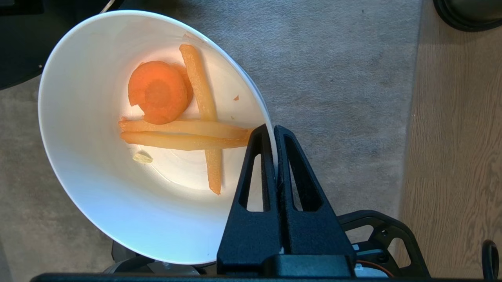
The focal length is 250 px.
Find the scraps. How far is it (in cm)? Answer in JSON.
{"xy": [159, 92], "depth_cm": 13.6}
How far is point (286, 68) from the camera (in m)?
0.727
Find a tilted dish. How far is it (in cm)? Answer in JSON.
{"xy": [98, 196], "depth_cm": 13.8}
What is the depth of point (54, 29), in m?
0.333
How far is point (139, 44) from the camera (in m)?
0.123
